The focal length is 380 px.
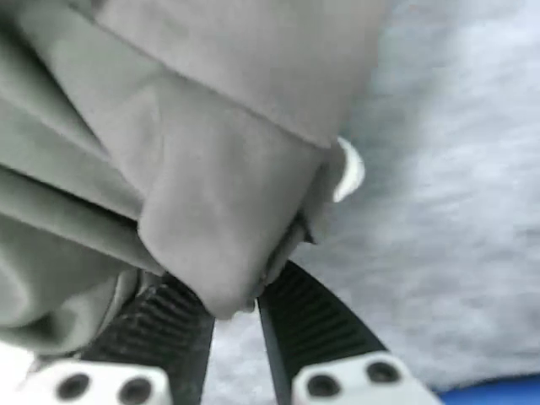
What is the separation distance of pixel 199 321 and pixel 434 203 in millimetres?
66

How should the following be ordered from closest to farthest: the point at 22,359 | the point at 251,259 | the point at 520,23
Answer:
1. the point at 520,23
2. the point at 251,259
3. the point at 22,359

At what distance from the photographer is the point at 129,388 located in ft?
0.242

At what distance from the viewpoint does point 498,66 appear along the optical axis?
0.242 ft

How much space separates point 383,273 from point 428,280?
0.041 feet

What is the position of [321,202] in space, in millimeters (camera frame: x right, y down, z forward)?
(13, 1, 89)

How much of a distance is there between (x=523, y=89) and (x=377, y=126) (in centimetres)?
2.8

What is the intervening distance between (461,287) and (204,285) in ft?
0.241

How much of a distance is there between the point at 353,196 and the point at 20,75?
0.083 metres

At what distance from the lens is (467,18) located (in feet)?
0.230

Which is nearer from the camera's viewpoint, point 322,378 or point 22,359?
point 322,378

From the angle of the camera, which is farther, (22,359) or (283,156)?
(22,359)

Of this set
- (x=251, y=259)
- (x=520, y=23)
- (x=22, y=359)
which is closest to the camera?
(x=520, y=23)

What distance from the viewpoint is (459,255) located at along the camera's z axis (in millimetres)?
104

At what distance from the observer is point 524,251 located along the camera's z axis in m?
0.098

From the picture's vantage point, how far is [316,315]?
0.096m

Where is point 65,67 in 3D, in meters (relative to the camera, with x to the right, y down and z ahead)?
(-0.044, -0.028, 0.084)

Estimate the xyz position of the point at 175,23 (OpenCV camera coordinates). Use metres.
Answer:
(-0.018, -0.036, 0.078)

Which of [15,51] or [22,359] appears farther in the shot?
[22,359]

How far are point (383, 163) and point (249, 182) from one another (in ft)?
0.110

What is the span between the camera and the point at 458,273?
10.8 cm

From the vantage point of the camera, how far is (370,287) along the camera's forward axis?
12.0 cm

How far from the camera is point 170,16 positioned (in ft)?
0.256
